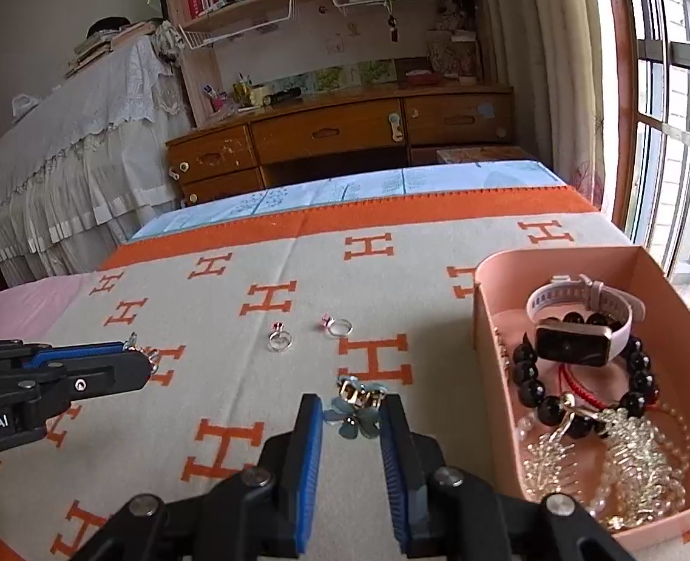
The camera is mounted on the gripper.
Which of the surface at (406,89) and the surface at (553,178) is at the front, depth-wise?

The nearer one is the surface at (553,178).

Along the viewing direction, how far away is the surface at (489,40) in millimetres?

The surface at (489,40) sits about 1076 mm away.

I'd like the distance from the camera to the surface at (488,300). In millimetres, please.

223 mm or so.

